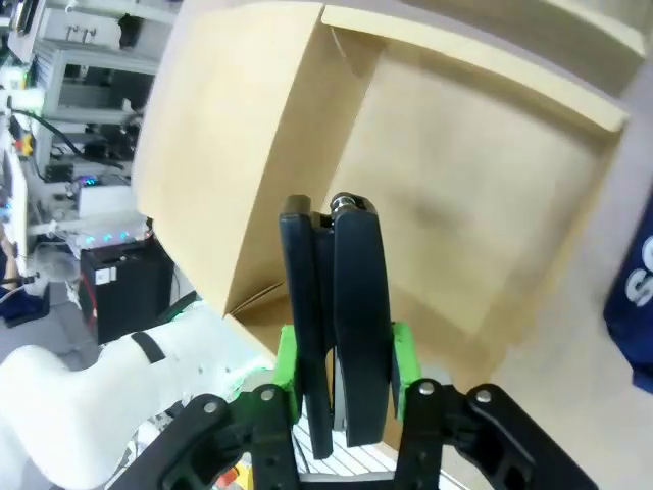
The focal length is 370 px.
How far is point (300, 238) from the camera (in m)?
0.119
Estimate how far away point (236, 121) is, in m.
0.253
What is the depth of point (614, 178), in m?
0.186
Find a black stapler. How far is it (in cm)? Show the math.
Pixel: (347, 276)
Edges: (295, 328), (389, 315)
Size in pixels = sqrt((389 - 295)^2 + (328 - 315)^2) = 95 px
Physical size: about 3.3 cm
Distance from the camera = focal length * physical size / size in pixels = 370 * 3.3 / 95 = 12.9 cm
